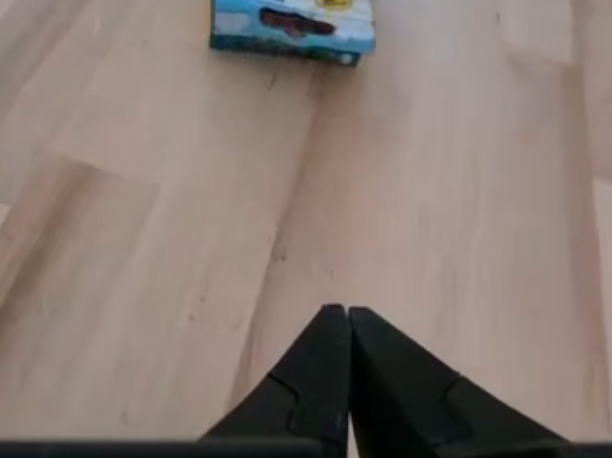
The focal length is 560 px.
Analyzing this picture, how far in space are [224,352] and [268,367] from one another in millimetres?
15

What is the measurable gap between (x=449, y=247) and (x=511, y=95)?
4.14 inches

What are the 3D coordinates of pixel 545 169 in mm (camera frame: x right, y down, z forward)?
(113, -28, 266)

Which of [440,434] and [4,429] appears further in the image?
[4,429]

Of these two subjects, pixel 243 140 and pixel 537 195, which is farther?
pixel 537 195

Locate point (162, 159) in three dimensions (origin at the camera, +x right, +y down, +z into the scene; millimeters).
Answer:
(-57, -27, 220)

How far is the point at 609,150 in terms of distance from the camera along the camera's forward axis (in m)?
0.283

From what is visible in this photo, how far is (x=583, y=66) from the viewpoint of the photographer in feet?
1.030

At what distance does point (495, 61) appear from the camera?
0.978 feet

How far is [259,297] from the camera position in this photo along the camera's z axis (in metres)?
0.200

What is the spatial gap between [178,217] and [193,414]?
0.072m

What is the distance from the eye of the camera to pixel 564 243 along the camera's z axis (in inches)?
9.62

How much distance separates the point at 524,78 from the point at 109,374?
249 mm

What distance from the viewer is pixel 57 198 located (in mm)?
201

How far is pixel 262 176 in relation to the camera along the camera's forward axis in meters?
0.226

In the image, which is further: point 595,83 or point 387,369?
point 595,83

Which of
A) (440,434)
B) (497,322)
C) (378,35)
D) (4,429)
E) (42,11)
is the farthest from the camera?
(378,35)

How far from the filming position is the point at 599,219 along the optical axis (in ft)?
0.844

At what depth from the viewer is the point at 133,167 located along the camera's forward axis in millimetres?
215

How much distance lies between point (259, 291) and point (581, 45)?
24.9 cm

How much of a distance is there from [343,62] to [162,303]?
149 millimetres

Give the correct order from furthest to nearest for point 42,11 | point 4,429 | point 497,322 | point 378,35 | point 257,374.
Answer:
point 378,35, point 42,11, point 497,322, point 257,374, point 4,429

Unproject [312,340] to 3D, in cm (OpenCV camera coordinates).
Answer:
(0.1, 1.7, 8.7)
